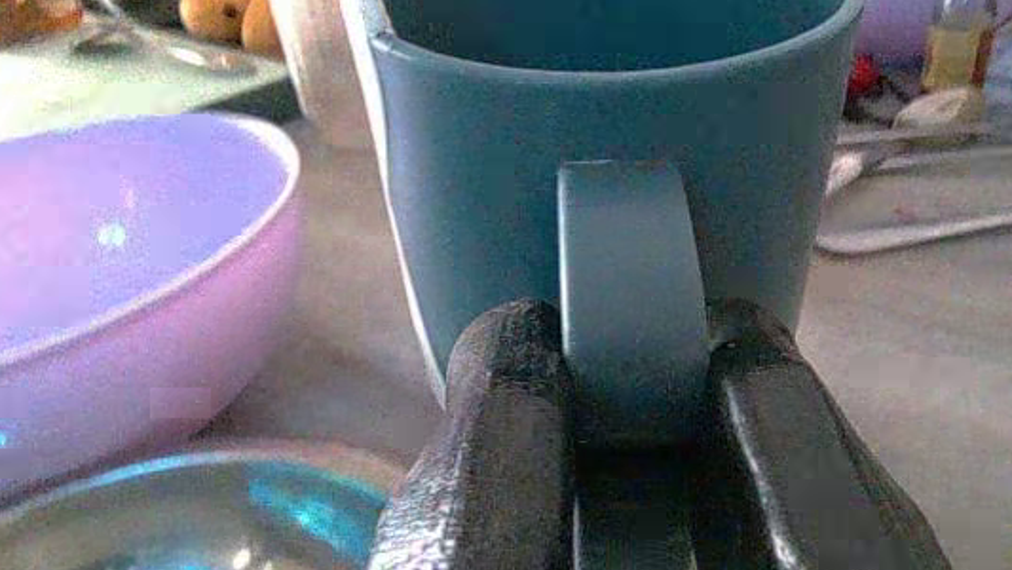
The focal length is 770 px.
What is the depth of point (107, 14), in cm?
59.6
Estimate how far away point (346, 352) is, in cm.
23.1
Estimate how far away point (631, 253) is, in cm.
7.9
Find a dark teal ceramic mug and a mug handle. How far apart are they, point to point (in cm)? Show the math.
Dark teal ceramic mug: pixel (602, 101), depth ≈ 8.8 cm
Mug handle: pixel (633, 297), depth ≈ 7.6 cm
Offset across the image ≈ 2.2 cm
Depth offset = 8.8 - 7.6 = 1.2 cm
Distance = sqrt(offset across the image^2 + depth offset^2) = sqrt(2.2^2 + 1.2^2) = 2.5 cm
